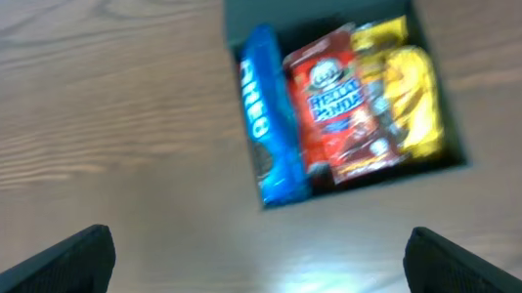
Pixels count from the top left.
The width across the Oreo packet at (270, 114) works out to 49 millimetres.
The real-world distance between the Oreo packet at (270, 114) and the orange-red snack packet at (344, 132) is approximately 75 millimetres.
Along its longest axis, the Oreo packet at (270, 114) measures 178 millimetres.
